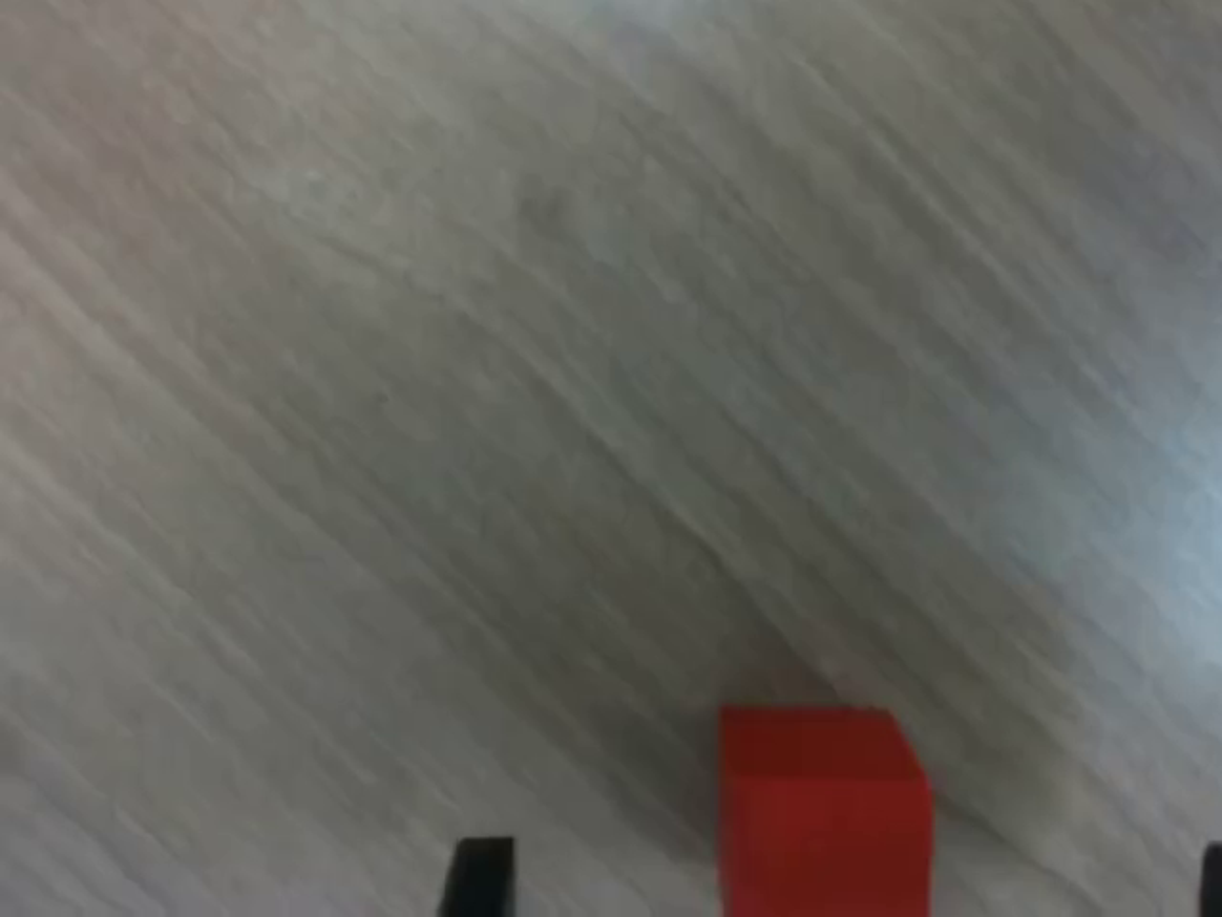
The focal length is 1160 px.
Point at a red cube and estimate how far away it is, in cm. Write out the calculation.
Pixel: (825, 788)
Opposite edges: (722, 811), (932, 811)
Apparent size = 932 - 722 = 210 px
True size ~ 2.6 cm
Depth = focal length * true size / apparent size = 1160 * 2.6 / 210 = 14.4 cm
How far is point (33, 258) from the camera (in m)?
0.163
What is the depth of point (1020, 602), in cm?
16.8
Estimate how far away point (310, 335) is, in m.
0.164
